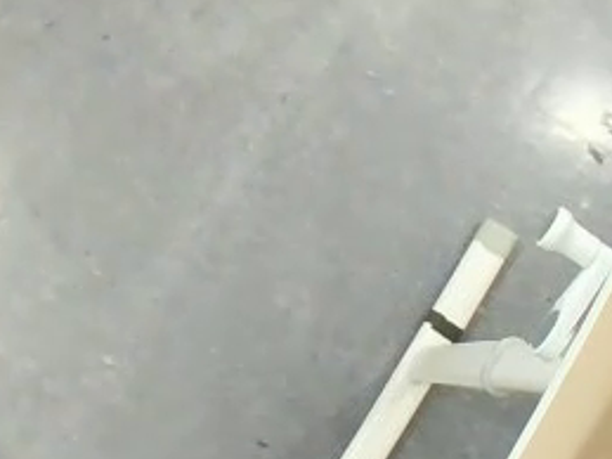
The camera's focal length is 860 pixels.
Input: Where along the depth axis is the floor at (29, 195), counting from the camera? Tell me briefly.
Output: The floor at (29, 195) has a depth from the camera of 1.299 meters.
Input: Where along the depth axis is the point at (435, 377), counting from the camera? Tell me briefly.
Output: The point at (435, 377) has a depth from the camera of 1.172 meters.
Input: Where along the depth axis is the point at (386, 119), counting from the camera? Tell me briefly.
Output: The point at (386, 119) has a depth from the camera of 1.356 meters.
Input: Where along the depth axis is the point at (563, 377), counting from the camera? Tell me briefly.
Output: The point at (563, 377) has a depth from the camera of 0.447 meters.
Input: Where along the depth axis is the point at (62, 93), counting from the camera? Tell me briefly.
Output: The point at (62, 93) has a depth from the camera of 1.324 meters.
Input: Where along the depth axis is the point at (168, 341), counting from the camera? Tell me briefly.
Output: The point at (168, 341) has a depth from the camera of 1.287 meters.
